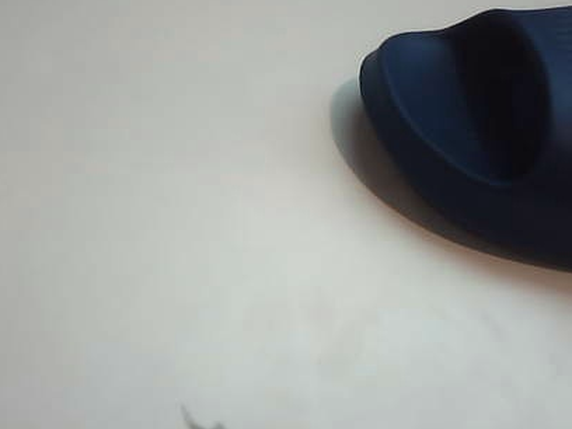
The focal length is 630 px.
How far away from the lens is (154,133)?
0.251 meters

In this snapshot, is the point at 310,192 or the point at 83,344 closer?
the point at 83,344

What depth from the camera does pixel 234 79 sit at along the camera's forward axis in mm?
281

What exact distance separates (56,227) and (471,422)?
14.5cm

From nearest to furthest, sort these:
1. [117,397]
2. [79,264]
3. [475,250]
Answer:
[117,397]
[79,264]
[475,250]

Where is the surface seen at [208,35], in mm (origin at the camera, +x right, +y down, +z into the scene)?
(-37, -84, 300)

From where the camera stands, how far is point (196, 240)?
21.9 cm

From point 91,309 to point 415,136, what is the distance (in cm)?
12.4

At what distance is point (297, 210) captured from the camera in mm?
234

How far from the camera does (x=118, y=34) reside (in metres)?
0.291

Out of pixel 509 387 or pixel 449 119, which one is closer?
pixel 509 387

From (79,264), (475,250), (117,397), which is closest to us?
(117,397)

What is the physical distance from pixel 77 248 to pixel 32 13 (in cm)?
14.0

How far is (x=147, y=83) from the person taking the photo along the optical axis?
271 mm

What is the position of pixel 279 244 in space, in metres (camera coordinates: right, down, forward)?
(-0.002, 0.011, 0.223)

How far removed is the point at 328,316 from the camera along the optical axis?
206 millimetres

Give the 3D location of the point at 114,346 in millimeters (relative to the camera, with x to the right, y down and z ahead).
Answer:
(-50, 39, 188)

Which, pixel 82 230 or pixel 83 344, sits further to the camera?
pixel 82 230

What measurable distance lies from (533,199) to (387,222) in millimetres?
52

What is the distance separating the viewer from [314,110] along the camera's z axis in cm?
27.5

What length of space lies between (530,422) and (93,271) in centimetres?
14.3

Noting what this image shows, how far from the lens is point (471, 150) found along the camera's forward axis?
0.749ft

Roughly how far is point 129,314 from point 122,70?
0.403 ft
